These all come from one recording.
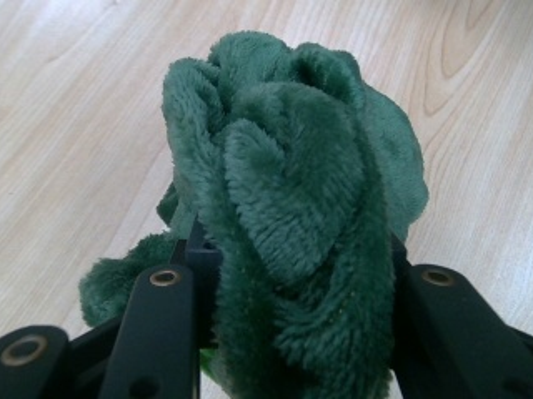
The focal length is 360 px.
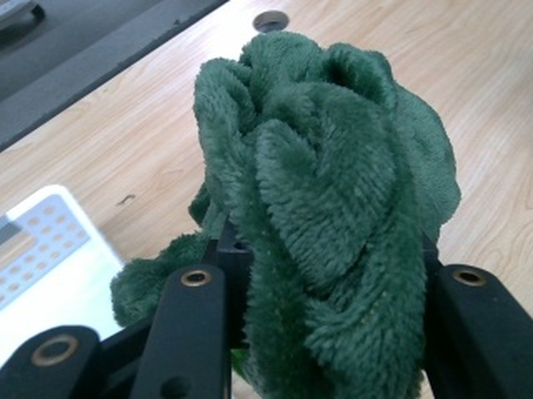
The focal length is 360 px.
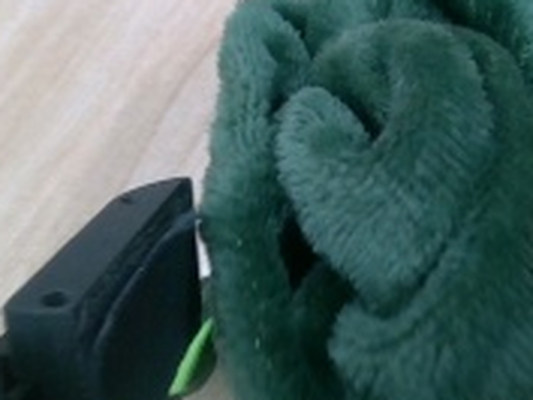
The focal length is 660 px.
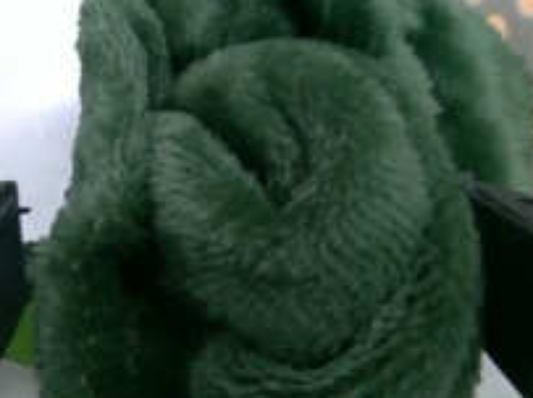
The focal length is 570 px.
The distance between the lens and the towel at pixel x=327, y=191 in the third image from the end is 2.8 inches.
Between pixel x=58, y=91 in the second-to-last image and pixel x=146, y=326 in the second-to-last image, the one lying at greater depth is pixel x=58, y=91 in the second-to-last image.
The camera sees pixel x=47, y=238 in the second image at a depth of 12.5 inches.
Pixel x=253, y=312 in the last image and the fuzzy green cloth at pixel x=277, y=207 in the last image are 0.5 inches apart.
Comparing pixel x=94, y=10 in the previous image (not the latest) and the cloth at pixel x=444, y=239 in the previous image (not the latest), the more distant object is pixel x=94, y=10 in the previous image (not the latest).
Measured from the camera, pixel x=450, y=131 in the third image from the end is 14.4 inches away.
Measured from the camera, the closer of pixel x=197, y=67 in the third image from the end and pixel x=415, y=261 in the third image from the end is pixel x=415, y=261 in the third image from the end.
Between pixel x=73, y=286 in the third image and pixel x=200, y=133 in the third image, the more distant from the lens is pixel x=200, y=133 in the third image.
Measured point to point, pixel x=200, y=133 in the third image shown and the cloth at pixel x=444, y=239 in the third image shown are 5.3 inches apart.
